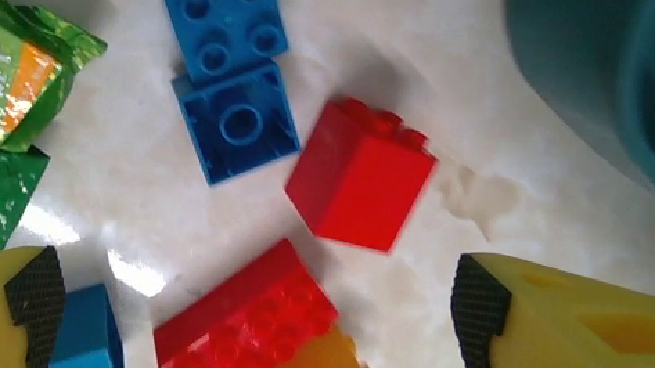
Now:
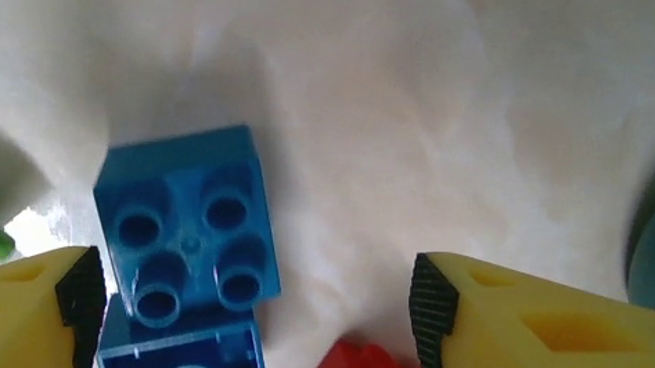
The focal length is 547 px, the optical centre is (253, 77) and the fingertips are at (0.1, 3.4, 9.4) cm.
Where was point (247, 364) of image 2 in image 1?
[275, 97]
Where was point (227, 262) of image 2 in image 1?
[256, 24]
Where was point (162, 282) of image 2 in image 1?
[215, 44]
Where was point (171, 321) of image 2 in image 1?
[225, 70]
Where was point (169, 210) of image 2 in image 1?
out of view
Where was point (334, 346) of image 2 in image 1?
[324, 105]
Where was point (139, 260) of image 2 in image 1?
[196, 34]
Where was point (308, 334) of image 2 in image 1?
[305, 98]
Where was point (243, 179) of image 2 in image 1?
out of view
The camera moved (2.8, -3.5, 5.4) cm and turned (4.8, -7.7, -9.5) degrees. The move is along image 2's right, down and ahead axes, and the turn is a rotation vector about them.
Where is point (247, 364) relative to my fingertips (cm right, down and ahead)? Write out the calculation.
In image 1: (275, 97)
Lens distortion: small
With the camera's turn undone = (275, 97) rotated by (-4.8, 7.7, 9.5) degrees = (342, 153)
Disparity in y = 153 - 364 = -211 px
Pixels from centre = 153 - 77 = 76 px
Depth = (focal length * move down - pixels from centre * move ahead) / disparity = (547 * (-3.5) - 76 * 5.4) / (-211) = (-1914.5 - 410.4) / (-211) = -2324.9 / (-211) = 11.0 cm
Right of the camera = (x - centre x) * depth / focal length = (247 - 253) * 11.0 / 547 = -0.1 cm
Down from the camera = (y - centre y) * depth / focal length = (364 - 77) * 11.0 / 547 = 5.8 cm
From the fingertips = (right, down, depth) - fingertips = (-0.1, 5.8, 11.0) - (0.1, 3.4, 9.4) = (-0.2, 2.4, 1.6) cm
Between the fingers? no
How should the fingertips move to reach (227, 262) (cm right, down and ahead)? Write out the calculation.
In image 1: (256, 24)
Lens distortion: small
With the camera's turn undone = (256, 24) rotated by (-4.8, 7.7, 9.5) degrees = (335, 77)
Disparity in y = 77 - 262 = -185 px
Pixels from centre = 77 - 77 = 0 px
Depth = (focal length * move down - pixels from centre * move ahead) / disparity = (547 * (-3.5) - 0 * 5.4) / (-185) = (-1914.5 - 0) / (-185) = -1914.5 / (-185) = 10.3 cm
Right of the camera = (x - centre x) * depth / focal length = (227 - 253) * 10.3 / 547 = -0.5 cm
Down from the camera = (y - centre y) * depth / focal length = (262 - 77) * 10.3 / 547 = 3.5 cm
From the fingertips = (right, down, depth) - fingertips = (-0.5, 3.5, 10.3) - (0.1, 3.4, 9.4) = (-0.6, 0.1, 0.9) cm
Between the fingers? maybe
